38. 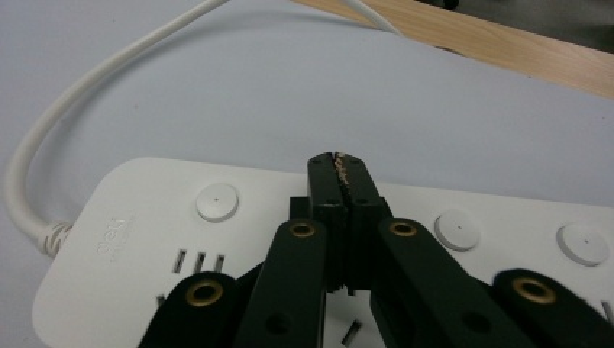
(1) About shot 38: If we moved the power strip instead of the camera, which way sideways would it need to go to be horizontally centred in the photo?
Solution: Right.
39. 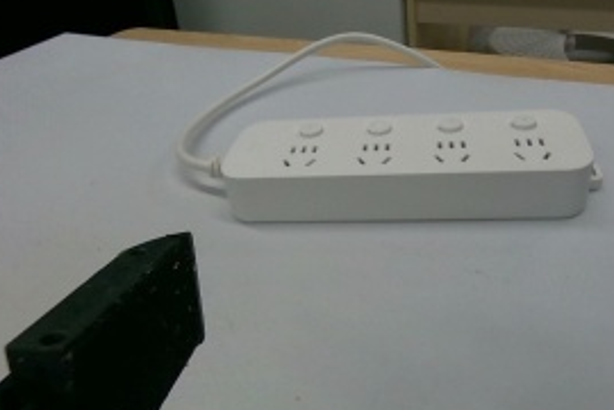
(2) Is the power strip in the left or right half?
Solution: Right.
